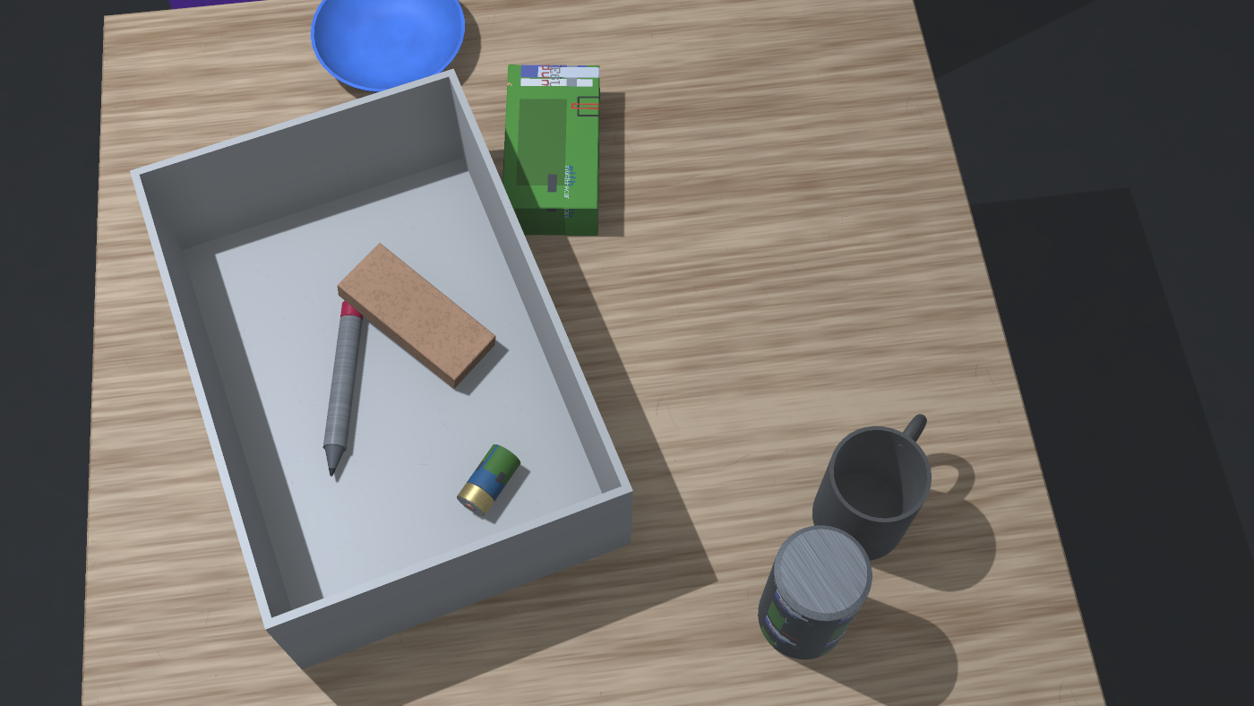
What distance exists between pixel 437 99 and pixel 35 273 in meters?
1.062

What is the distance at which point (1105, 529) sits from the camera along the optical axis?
180.2 cm

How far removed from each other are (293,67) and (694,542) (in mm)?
563

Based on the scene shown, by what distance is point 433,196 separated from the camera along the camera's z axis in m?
1.193

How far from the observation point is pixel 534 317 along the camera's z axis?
1.111m

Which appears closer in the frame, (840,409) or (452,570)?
(452,570)

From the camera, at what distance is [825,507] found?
40.38 inches

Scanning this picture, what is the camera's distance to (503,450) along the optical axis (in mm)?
1068

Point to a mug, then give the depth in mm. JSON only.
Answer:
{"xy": [875, 486], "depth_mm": 1085}

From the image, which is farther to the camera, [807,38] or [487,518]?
[807,38]

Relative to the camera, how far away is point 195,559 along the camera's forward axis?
1059mm

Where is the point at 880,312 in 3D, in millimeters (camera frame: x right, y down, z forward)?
(210, -34, 1154)

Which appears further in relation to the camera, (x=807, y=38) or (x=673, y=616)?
(x=807, y=38)

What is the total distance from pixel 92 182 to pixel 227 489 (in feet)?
3.966

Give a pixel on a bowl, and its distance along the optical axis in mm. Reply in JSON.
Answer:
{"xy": [386, 39], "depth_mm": 1261}

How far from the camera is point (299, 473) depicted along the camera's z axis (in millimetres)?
1086

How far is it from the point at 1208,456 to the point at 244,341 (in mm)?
1300

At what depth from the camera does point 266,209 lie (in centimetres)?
116.4

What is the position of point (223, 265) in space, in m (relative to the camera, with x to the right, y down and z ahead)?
(-0.336, -0.073, 1.163)
